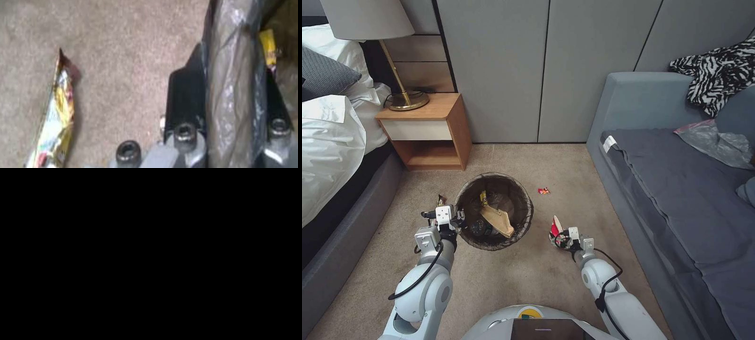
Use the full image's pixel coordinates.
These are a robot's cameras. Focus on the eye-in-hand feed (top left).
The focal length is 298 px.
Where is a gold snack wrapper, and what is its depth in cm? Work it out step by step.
Location: (53, 121)
Edge pixels: (41, 122), (72, 131)
Span in the image = sqrt((72 - 41)^2 + (131 - 122)^2) = 32 px
Real span ≈ 6.0 cm
Distance = focal length * real span / span in the image = 298 * 6.0 / 32 = 55.9 cm
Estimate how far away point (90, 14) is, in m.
0.73
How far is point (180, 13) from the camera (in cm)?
74.3
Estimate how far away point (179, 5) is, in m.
0.76
